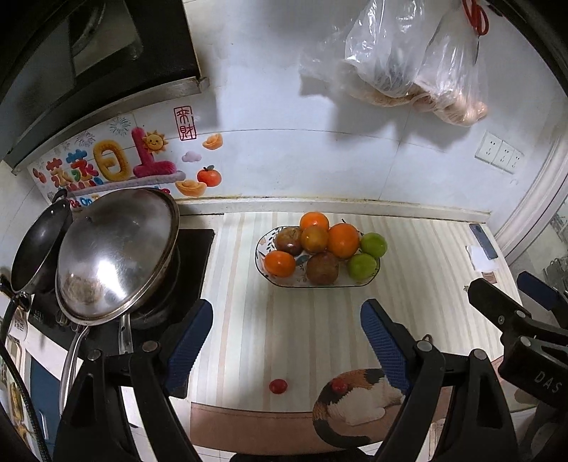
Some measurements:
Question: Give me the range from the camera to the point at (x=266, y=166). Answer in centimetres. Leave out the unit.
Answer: 48.3

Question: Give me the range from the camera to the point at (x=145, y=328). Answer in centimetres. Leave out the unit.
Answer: 36.8

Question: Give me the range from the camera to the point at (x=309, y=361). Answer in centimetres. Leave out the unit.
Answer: 35.8

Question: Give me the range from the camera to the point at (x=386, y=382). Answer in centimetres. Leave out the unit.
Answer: 32.4

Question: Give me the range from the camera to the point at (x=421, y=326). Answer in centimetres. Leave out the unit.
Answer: 39.3

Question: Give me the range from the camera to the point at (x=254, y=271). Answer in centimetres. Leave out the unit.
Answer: 47.5

